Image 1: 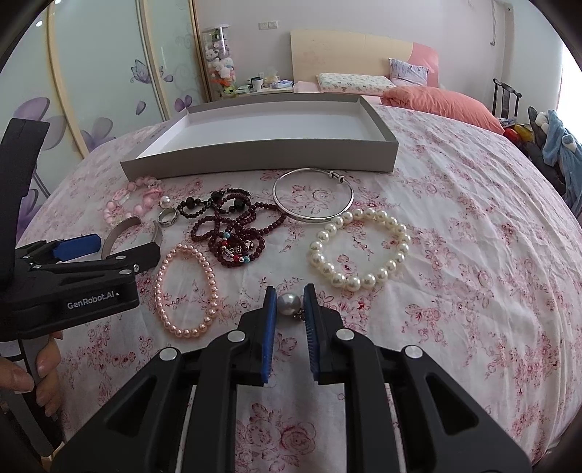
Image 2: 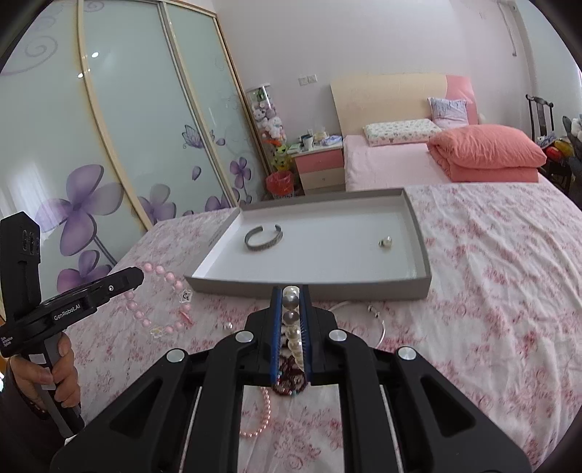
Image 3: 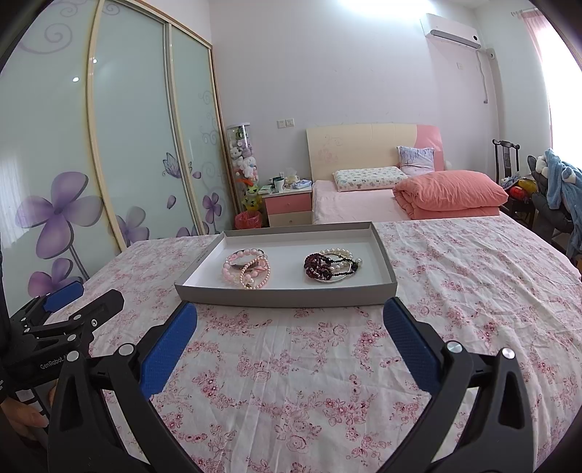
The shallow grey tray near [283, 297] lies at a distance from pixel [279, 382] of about 11.5 cm.
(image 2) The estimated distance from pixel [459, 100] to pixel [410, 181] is 144.7 cm.
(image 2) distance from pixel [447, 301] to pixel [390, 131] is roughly 174.2 cm
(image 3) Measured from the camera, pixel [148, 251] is 54.1 cm away.
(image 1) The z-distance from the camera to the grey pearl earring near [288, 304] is 11.7 cm.
